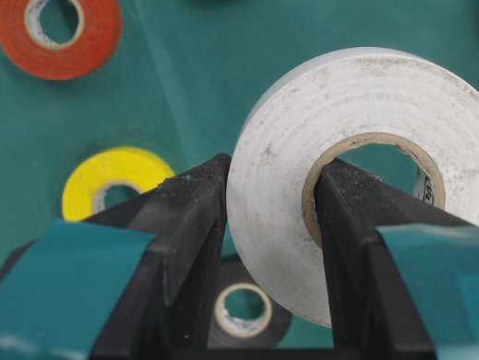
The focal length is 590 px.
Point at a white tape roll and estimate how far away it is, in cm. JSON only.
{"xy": [364, 94], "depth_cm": 13.7}
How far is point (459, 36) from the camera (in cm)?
38.8
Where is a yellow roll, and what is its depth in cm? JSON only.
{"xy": [99, 181], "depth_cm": 38.1}
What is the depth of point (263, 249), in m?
0.152
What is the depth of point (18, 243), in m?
0.406
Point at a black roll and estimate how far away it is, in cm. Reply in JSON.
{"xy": [276, 331], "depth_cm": 40.4}
